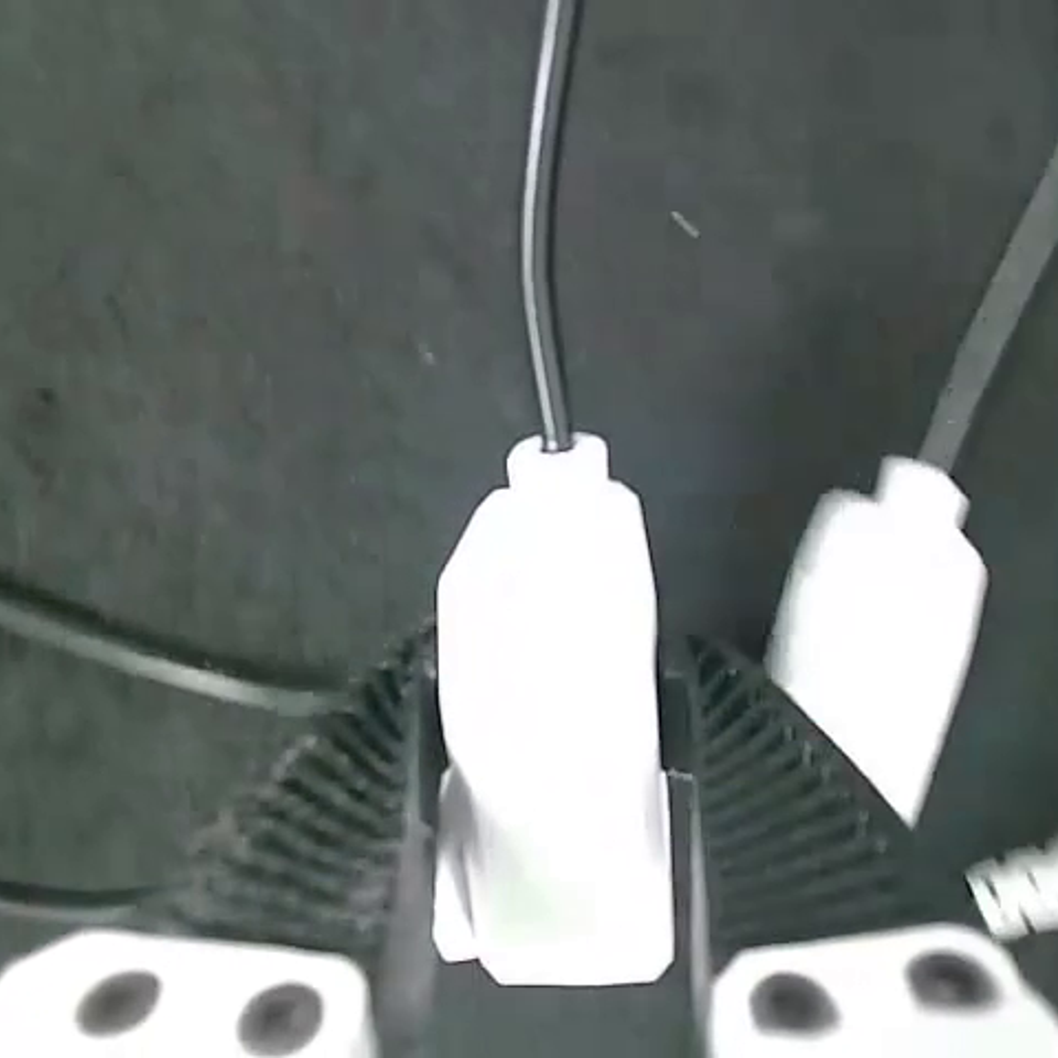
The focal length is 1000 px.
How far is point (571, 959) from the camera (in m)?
0.121
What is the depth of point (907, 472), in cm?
15.4
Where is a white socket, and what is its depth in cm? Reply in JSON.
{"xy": [547, 574], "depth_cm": 11.6}
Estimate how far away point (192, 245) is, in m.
0.159
